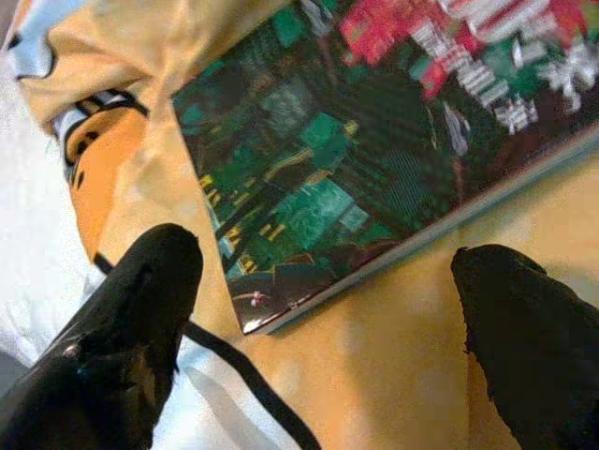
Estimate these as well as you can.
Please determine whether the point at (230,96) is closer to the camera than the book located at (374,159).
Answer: no
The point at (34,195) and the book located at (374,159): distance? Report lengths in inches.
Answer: about 20.2 inches
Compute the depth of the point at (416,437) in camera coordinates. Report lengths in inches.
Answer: about 4.1 inches
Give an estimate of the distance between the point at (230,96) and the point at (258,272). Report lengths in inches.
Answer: about 3.6 inches
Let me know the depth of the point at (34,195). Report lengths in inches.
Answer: about 19.3 inches
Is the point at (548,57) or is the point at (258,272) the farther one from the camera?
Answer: the point at (258,272)
